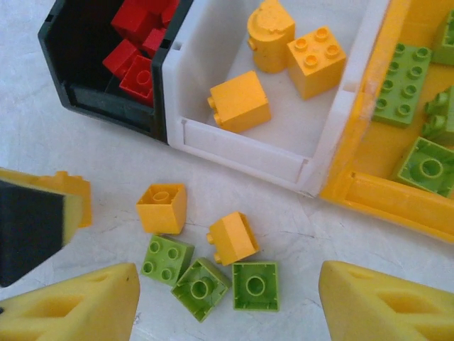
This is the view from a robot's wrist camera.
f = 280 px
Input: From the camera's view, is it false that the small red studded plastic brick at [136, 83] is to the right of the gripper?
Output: yes
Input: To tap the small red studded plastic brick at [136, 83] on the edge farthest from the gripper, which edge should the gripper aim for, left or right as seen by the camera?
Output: left
